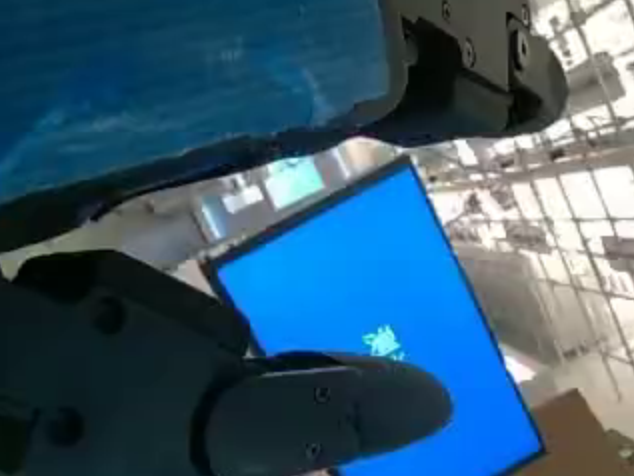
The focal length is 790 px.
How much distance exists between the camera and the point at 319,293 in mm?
1197

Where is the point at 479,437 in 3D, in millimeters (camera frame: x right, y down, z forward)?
(274, 336, 1282)

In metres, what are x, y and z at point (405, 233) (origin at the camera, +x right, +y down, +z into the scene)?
(0.138, -0.006, 1.221)

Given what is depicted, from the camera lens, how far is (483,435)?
4.207ft

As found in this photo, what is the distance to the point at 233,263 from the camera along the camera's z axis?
3.879ft

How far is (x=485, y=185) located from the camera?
18.739ft

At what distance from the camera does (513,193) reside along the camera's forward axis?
225.32 inches

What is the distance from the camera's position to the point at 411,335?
1225mm

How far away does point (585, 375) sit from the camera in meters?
5.42

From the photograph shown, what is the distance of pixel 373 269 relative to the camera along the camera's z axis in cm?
121.3

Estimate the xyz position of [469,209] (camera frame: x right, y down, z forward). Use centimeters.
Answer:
(111.4, -20.8, 570.7)

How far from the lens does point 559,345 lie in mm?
5589
